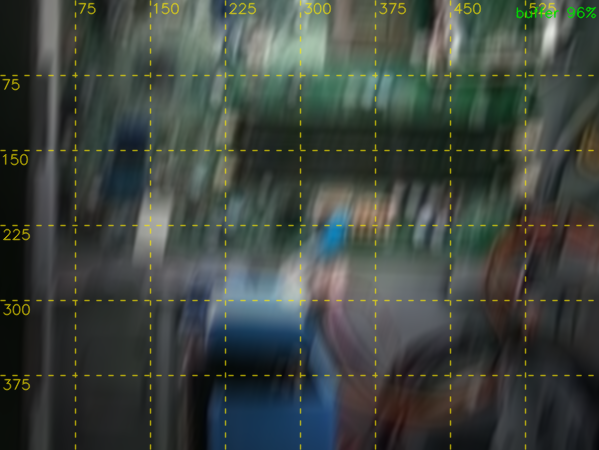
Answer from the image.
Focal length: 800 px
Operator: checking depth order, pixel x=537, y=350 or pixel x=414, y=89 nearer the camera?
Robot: pixel x=537, y=350
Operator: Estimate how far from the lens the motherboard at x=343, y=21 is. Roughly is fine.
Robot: 0.42 m
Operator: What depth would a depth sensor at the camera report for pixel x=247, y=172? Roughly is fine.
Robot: 0.40 m
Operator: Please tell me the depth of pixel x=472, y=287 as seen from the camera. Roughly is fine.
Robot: 0.43 m
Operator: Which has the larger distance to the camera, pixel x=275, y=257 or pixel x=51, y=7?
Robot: pixel x=275, y=257
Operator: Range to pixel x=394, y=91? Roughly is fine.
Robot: 0.42 m
